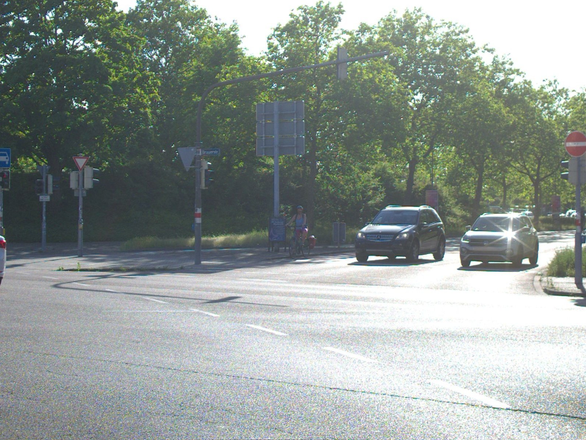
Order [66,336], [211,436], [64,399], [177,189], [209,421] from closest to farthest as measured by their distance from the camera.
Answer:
1. [211,436]
2. [209,421]
3. [64,399]
4. [66,336]
5. [177,189]

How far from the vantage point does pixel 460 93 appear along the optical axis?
78.7 metres

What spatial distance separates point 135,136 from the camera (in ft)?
182

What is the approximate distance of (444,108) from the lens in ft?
239

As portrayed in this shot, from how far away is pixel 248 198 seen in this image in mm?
69506

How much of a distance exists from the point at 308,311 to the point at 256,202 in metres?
52.9

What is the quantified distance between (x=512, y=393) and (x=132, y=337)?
5242 millimetres

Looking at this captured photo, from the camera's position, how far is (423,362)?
1175cm

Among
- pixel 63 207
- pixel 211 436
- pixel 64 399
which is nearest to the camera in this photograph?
pixel 211 436

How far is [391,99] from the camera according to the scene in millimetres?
58965

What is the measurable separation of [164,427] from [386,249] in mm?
31420

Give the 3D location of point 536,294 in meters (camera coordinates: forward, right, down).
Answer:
(23.87, 4.61, 1.40)

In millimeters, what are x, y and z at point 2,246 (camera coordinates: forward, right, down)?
(22458, -5214, 472)

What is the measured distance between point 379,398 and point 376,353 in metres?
3.28

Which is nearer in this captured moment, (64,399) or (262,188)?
(64,399)

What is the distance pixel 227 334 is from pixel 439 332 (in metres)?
2.55

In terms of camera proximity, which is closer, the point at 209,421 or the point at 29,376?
the point at 209,421

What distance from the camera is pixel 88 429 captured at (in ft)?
26.9

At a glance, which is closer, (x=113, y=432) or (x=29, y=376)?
(x=113, y=432)

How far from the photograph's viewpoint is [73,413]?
866 cm

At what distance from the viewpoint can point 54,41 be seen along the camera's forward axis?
55.7 m

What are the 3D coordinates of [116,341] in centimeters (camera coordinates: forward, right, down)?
(1312, -184, 126)

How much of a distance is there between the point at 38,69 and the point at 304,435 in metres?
47.9
